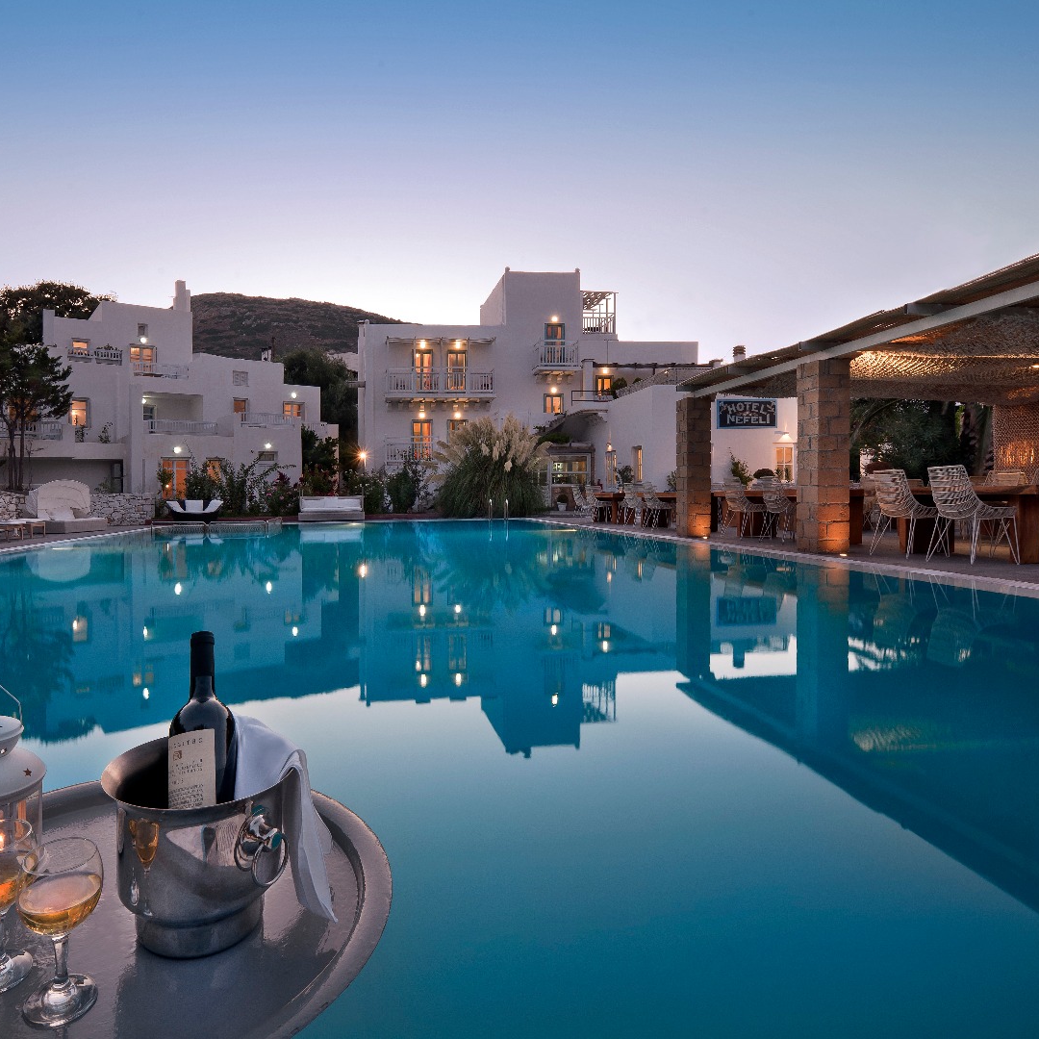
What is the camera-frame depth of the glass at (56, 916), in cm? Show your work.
Opposite edges: (62, 838), (52, 1026)
True size across the line of sight ≈ 18.7 cm
Size in the image = √((62 − 52)² + (1026 − 838)²) = 188 px
Focal length ≈ 690 px
Depth = focal length × true size ÷ size in the image = 690 × 18.7 ÷ 188 = 68.6 cm
